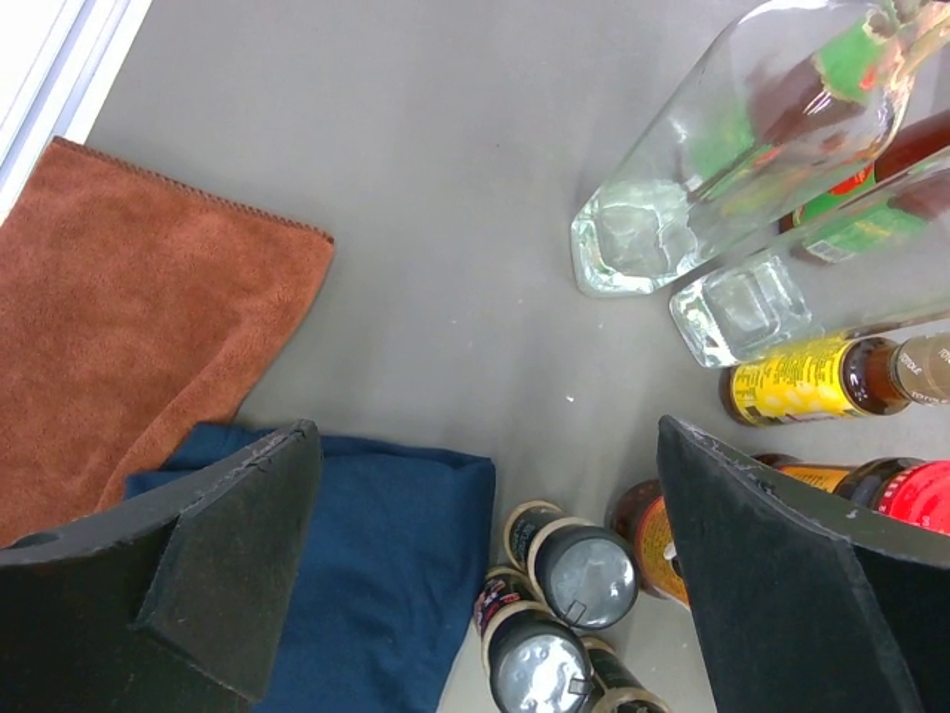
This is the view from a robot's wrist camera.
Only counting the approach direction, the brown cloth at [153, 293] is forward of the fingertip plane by 14 cm.
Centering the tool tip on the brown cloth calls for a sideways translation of 18 cm to the left.
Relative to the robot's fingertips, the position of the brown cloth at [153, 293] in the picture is higher.
